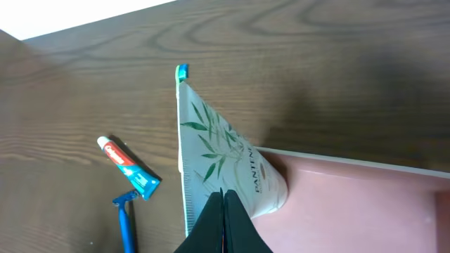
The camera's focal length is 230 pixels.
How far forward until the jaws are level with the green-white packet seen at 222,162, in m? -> 0.033 m.
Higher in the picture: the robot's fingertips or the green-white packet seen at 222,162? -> The green-white packet seen at 222,162.
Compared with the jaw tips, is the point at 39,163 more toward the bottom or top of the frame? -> Top.
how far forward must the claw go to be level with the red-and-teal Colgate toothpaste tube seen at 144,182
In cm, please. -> 19.9 cm.
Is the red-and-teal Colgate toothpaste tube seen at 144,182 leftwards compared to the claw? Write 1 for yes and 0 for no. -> 1
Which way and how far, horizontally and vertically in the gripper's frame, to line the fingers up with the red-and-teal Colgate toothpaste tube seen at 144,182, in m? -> 0.117 m left, 0.146 m down.
